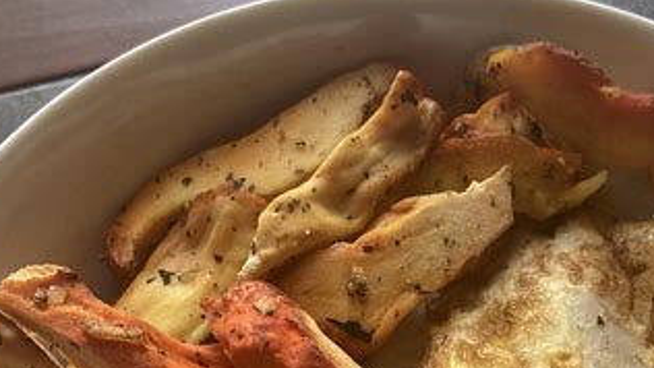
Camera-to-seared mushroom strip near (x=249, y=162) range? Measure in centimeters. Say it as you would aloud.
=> Thirty-eight centimetres
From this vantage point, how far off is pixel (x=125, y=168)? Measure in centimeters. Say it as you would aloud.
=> Thirty-nine centimetres
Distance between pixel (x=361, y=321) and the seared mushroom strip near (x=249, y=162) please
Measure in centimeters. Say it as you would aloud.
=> Four centimetres
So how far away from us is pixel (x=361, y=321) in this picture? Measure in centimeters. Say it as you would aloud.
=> Thirty-seven centimetres
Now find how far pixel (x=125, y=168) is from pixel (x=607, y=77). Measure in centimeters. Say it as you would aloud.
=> Ten centimetres
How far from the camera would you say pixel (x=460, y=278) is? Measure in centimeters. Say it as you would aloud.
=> Thirty-eight centimetres
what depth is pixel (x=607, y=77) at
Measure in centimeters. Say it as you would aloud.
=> Thirty-nine centimetres
